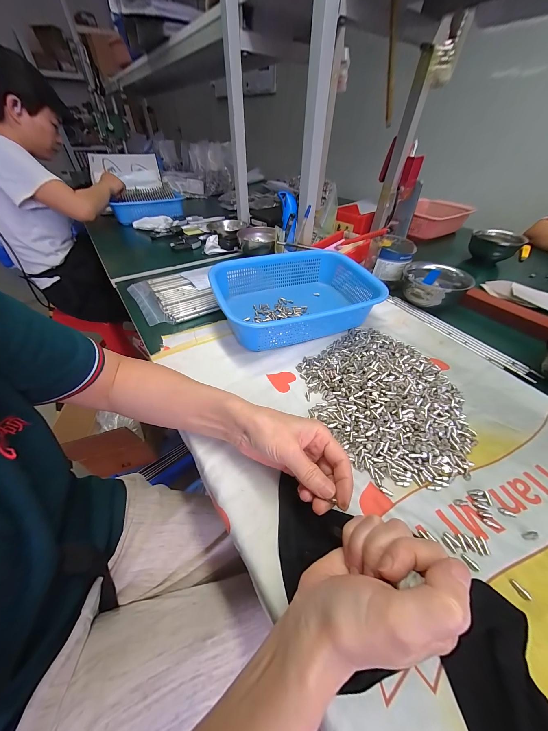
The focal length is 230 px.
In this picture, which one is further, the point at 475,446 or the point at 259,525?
the point at 475,446

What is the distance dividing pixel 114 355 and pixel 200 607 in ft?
1.19

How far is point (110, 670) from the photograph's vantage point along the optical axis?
0.849ft

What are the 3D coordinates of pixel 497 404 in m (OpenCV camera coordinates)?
(0.304, 0.054, 0.322)

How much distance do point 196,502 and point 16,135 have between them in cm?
114.0

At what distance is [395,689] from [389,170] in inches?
37.55

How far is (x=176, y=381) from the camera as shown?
280mm

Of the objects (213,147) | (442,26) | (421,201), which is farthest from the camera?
(213,147)

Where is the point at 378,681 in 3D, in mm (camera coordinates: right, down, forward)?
(69, 211, 156)

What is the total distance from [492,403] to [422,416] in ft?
0.41

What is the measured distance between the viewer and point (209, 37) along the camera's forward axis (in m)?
0.62

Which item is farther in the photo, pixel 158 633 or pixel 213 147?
pixel 213 147

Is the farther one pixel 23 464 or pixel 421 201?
pixel 421 201

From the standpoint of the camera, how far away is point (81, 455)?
0.64 metres

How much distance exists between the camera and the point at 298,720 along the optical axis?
0.403ft

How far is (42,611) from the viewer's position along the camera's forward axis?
0.23 m

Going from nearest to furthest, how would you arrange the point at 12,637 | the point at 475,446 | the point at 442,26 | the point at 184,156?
the point at 12,637 < the point at 475,446 < the point at 442,26 < the point at 184,156

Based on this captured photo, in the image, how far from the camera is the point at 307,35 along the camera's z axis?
1.741 ft

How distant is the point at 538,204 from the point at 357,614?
1637mm

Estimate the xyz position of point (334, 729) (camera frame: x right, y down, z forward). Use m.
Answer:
(0.038, 0.228, 0.146)

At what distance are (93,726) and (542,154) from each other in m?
1.81

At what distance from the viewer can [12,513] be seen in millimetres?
176

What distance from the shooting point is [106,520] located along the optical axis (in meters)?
0.37
